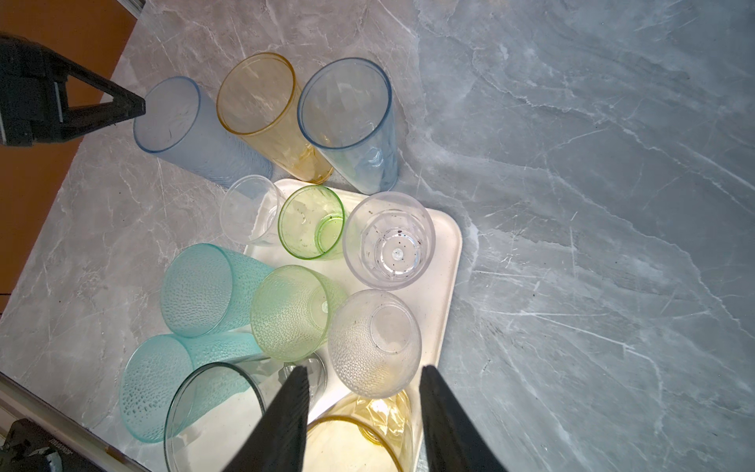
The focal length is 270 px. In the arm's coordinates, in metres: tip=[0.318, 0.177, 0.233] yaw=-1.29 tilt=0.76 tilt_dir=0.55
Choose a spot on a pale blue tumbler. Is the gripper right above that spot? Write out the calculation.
Pale blue tumbler: pixel (347, 89)
Going straight down, the gripper lands at: (403, 338)
Offset right in the picture ≈ -0.041 m
Offset up in the picture ≈ 0.204 m
Picture right, in the arm's axes = (cos(yaw), sin(yaw)) = (cos(-1.29), sin(-1.29)) = (0.277, -0.961)
Picture up, in the arm's axes = (-sin(yaw), cos(yaw)) = (0.961, 0.277)
Move = offset right · picture right + offset up · picture up = -0.041 · (0.277, -0.961) + 0.204 · (0.961, 0.277) = (0.185, 0.096) m
Target = tip + move = (0.318, 0.177) + (0.185, 0.096) = (0.503, 0.273) m
Distance to move = √(0.185² + 0.096²) = 0.208 m
Lined up (within 0.02 m)? 0.208 ≥ 0.02, so no
